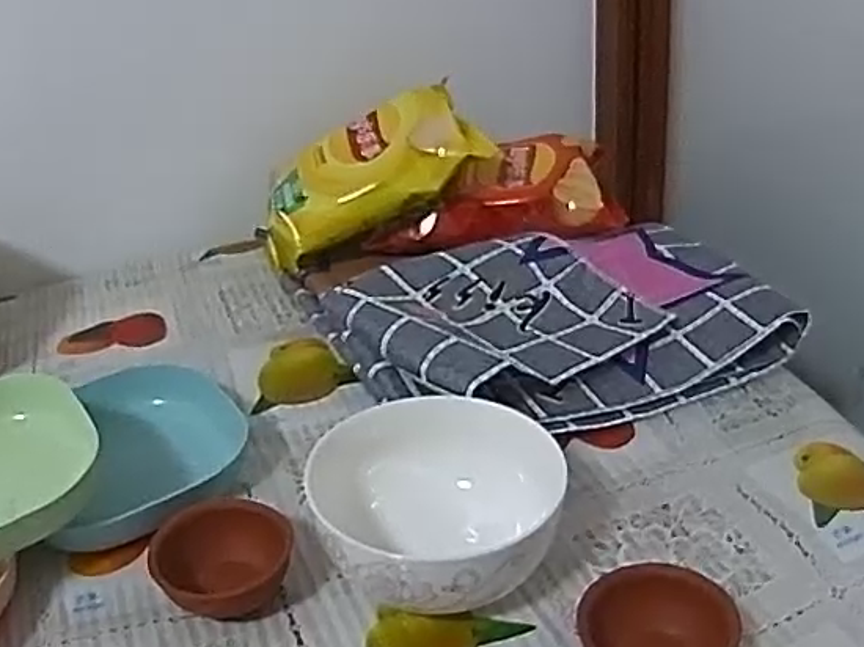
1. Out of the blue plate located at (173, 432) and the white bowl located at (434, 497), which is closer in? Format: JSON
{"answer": "white bowl"}
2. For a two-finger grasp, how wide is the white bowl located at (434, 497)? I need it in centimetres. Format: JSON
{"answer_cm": 11.7}
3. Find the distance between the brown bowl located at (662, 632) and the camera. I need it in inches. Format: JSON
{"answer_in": 16.6}
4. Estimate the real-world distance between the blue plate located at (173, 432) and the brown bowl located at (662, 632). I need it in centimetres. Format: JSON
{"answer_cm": 30.8}
